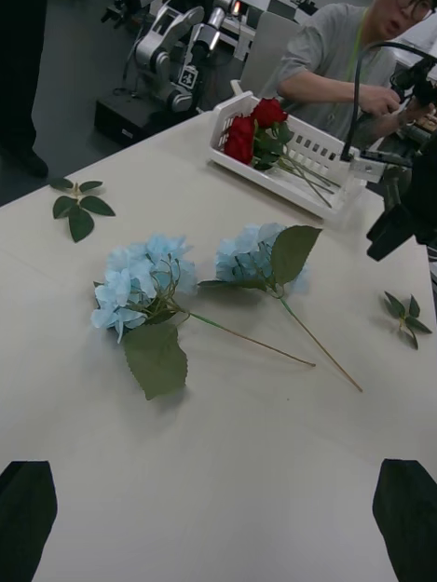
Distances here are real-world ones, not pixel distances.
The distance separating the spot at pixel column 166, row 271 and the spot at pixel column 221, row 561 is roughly 30.3 cm.
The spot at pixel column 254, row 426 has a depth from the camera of 41.9 cm.
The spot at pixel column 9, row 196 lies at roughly 165.3 cm from the camera.
